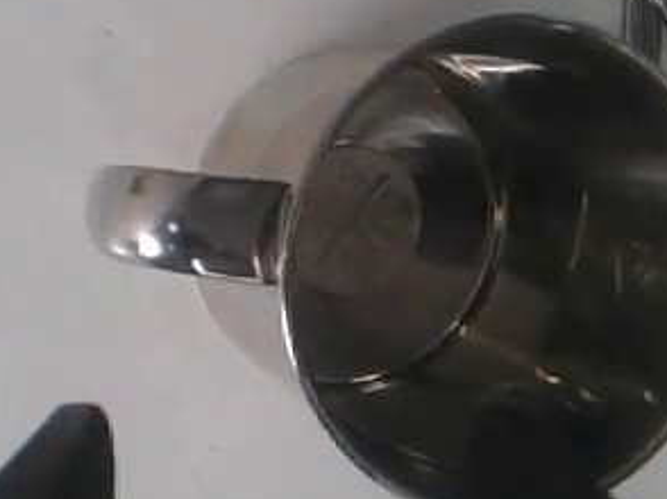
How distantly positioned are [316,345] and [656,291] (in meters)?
0.072

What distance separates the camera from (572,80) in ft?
0.678

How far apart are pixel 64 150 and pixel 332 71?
6.1cm

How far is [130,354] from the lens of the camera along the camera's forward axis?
0.820 ft

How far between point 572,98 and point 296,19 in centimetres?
7.4

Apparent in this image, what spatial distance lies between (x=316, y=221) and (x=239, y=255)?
0.230 ft

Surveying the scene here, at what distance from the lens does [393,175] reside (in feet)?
0.808

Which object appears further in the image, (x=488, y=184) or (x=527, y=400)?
(x=488, y=184)

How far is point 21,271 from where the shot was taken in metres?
0.240

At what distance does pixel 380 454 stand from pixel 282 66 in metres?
0.102

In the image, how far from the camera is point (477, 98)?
23.6 cm

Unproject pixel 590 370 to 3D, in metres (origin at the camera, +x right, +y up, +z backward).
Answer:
(0.050, -0.023, -0.222)

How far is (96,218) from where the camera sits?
237mm

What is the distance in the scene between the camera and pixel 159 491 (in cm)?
25.2

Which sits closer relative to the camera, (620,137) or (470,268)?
(620,137)

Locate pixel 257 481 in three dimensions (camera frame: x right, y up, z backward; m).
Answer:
(-0.018, -0.053, -0.259)

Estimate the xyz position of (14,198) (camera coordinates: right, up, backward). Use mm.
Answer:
(-69, 11, -238)

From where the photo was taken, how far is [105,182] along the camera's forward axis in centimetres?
23.7

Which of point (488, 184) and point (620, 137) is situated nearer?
point (620, 137)

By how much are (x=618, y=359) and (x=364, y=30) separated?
0.317 feet

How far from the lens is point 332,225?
0.801 feet
